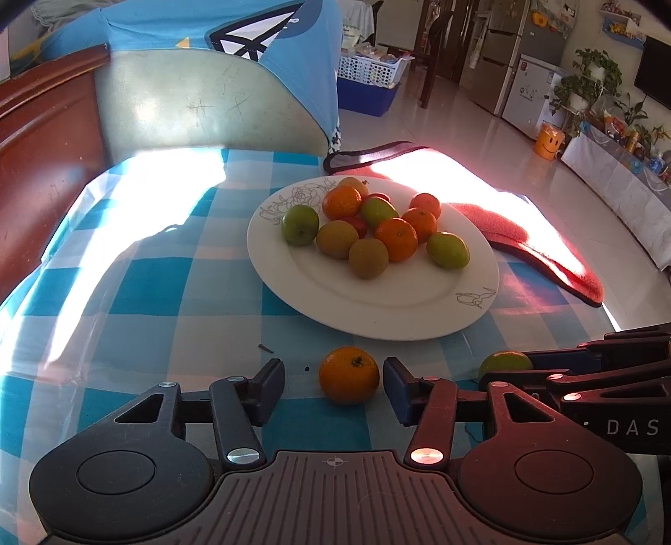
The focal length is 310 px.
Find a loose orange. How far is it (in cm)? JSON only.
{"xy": [349, 374], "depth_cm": 15.0}
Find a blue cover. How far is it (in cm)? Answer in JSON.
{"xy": [293, 56], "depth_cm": 27.7}
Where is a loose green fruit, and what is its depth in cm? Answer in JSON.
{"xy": [505, 363], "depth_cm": 15.5}
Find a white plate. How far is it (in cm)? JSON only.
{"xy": [378, 310], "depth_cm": 19.7}
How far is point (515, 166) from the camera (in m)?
1.496
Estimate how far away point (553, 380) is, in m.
0.108
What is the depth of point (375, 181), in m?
0.310
